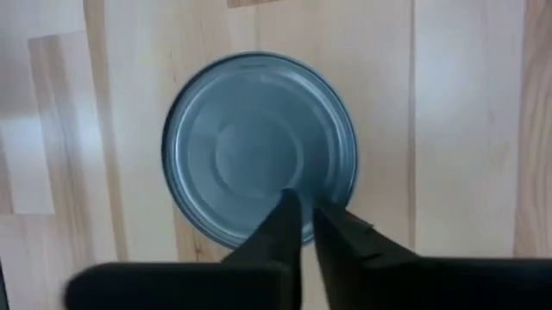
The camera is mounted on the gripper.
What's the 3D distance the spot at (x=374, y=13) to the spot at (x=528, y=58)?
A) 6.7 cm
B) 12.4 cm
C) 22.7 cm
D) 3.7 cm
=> A
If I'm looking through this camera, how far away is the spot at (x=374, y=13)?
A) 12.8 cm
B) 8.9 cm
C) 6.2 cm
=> A
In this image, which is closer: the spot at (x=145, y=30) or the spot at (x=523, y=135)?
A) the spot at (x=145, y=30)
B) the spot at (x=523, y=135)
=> B
